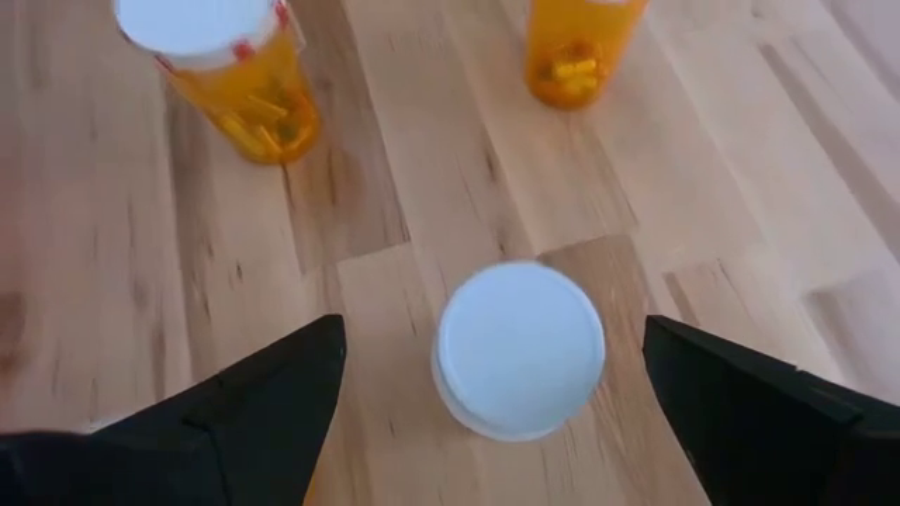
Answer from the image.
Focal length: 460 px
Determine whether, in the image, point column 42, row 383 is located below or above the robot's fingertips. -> Below
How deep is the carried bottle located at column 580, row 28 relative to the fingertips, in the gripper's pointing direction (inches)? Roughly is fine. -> 3 in
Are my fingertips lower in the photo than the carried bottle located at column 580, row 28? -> Yes
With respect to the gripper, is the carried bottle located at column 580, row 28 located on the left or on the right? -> Right
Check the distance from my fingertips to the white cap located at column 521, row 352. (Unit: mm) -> 16 mm
